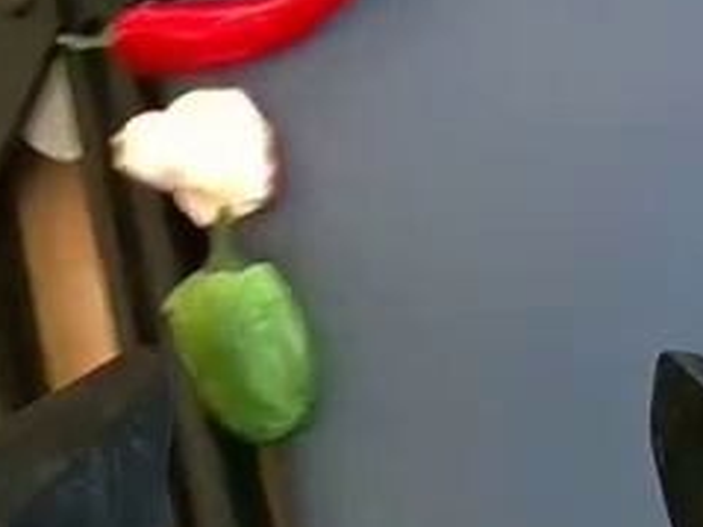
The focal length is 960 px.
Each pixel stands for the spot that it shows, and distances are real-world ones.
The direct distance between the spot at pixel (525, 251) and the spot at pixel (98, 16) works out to 4.2 inches.
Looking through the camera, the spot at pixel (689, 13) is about 6.9 inches away.
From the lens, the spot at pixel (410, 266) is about 7.7 inches away.
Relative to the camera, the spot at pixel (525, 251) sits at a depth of 7.4 inches.
